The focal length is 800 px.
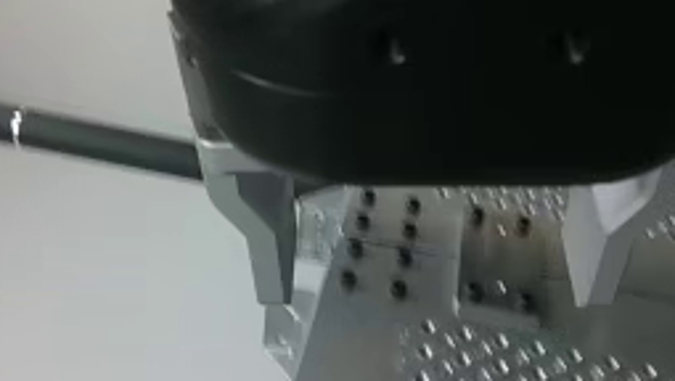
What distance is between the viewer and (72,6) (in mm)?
1786

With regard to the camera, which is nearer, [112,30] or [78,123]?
[78,123]

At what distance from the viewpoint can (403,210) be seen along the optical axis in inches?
20.57

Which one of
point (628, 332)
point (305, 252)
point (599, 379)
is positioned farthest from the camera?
point (305, 252)

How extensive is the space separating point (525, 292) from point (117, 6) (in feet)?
4.922

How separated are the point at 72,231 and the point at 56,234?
0.104ft

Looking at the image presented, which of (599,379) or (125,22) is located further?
(125,22)

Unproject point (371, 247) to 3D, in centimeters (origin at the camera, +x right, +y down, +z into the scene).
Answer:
(2.1, 3.5, 48.6)

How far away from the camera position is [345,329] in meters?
0.422

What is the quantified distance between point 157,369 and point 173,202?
0.511 m

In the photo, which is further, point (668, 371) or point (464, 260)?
point (464, 260)

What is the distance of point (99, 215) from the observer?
1.741 metres

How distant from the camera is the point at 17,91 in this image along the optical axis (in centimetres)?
192.9

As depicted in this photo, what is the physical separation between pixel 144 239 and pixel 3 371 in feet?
1.400

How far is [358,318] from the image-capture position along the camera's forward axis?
0.431 m

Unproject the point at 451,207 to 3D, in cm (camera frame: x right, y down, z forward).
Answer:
(7.6, 1.1, 53.1)

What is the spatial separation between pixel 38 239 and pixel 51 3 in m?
0.516

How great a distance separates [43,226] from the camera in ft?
5.545

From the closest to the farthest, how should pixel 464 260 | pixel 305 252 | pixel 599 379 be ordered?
pixel 599 379, pixel 464 260, pixel 305 252

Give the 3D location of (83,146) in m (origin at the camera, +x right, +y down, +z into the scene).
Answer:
(-0.189, -0.032, 0.614)

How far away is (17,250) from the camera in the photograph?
1622 mm

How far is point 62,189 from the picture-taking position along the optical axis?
1.802 m

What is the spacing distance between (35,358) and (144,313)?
0.206 meters
